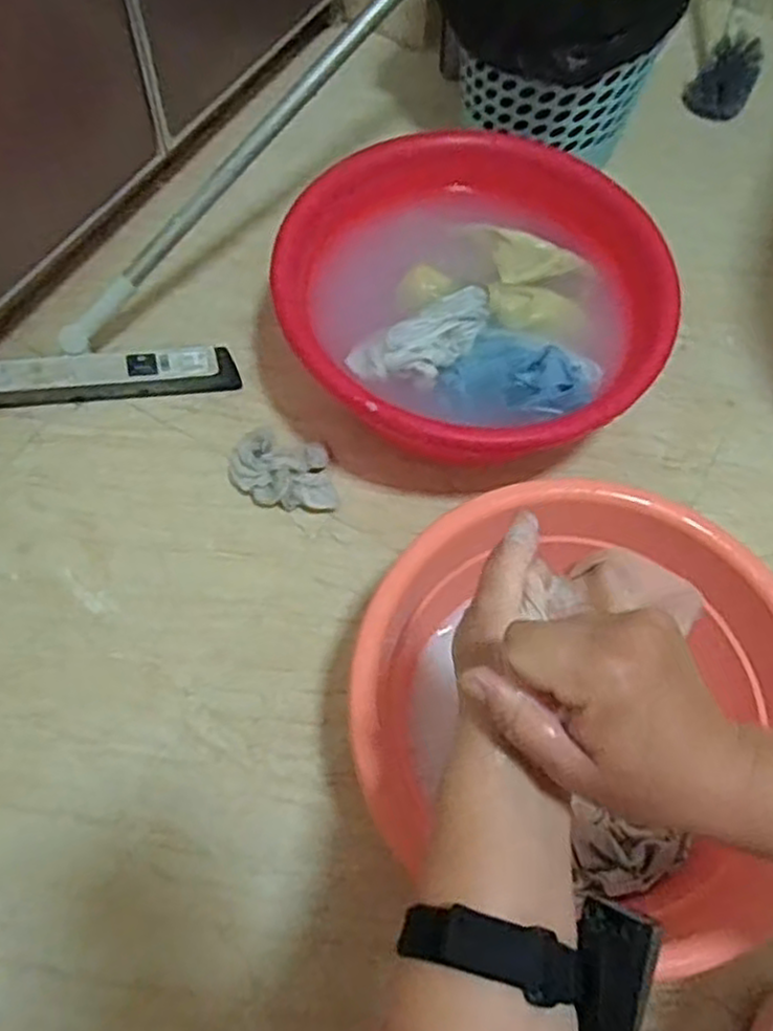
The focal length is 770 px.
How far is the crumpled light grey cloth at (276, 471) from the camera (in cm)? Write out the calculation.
Edges: (227, 471), (335, 488)
Physical size ~ 10.5 cm
Size in the image = sqrt((335 - 227)**2 + (488 - 471)**2) = 109 px
Depth = focal length * physical size / size in the image = 770 * 10.5 / 109 = 74.2 cm
